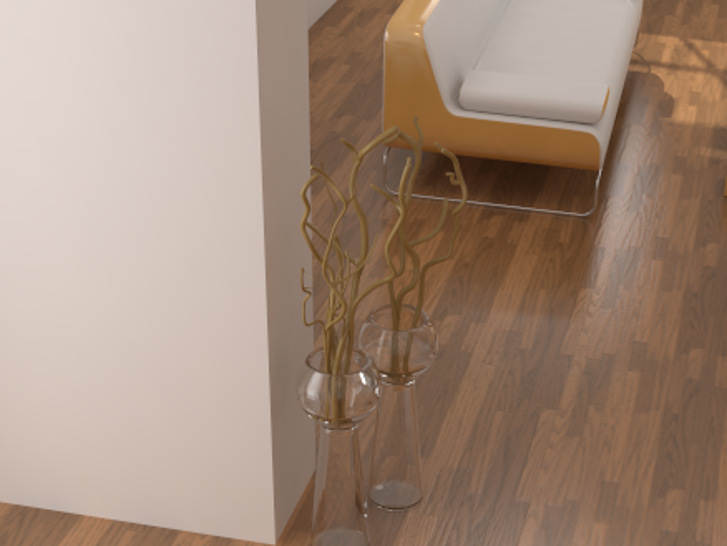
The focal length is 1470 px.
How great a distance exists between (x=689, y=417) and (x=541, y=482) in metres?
0.58

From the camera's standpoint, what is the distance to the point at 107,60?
3.24 m

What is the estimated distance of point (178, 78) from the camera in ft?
10.6

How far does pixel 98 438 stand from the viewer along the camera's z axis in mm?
3720

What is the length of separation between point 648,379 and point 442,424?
2.27ft

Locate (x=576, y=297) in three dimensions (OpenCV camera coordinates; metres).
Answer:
(0.72, 0.08, 4.92)

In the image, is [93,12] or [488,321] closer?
[93,12]

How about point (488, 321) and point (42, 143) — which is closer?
point (42, 143)

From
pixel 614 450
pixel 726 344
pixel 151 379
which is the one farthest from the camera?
pixel 726 344

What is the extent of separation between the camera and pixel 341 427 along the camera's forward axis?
11.5 ft

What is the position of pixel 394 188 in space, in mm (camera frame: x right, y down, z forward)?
(121, -322, 5697)

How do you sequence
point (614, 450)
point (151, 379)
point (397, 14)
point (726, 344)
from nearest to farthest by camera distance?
point (151, 379), point (614, 450), point (726, 344), point (397, 14)

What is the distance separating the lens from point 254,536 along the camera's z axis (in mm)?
3732

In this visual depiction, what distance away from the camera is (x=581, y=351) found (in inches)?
181

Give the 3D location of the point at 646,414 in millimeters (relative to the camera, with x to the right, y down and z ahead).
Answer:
(832, 414, 4271)

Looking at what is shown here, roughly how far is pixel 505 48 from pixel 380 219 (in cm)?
107

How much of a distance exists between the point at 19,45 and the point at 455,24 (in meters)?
2.72

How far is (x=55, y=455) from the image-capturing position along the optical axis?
3.78 meters

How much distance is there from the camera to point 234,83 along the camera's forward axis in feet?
10.5

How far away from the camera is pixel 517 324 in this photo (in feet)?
15.6

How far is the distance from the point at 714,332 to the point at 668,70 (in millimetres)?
2548

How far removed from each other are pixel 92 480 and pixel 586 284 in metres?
1.95
